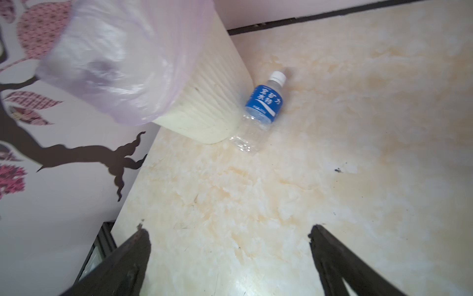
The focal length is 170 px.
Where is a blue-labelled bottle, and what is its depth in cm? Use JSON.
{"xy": [263, 105], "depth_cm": 29.8}
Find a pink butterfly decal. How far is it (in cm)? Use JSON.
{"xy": [33, 118], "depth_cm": 41.5}
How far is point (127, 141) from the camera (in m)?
0.585
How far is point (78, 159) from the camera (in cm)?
49.8
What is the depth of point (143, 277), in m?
0.088
